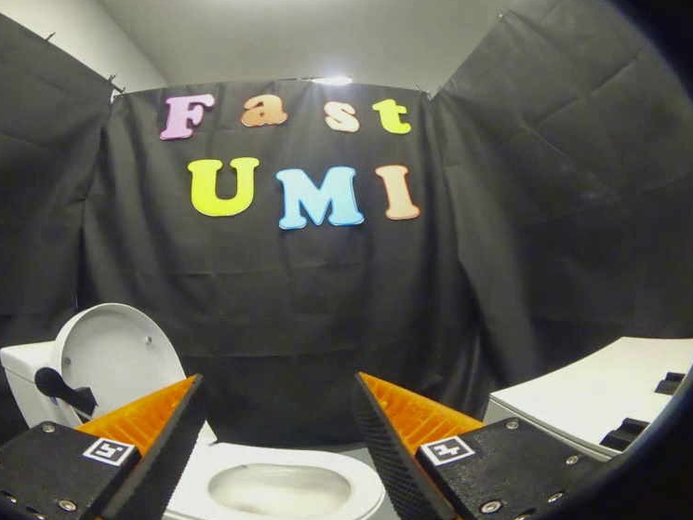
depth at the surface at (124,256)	0.994 meters
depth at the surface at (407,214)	1.359 meters
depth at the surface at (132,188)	1.069 meters
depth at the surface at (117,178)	1.035 meters
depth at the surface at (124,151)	1.087 meters
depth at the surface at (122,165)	1.065 meters
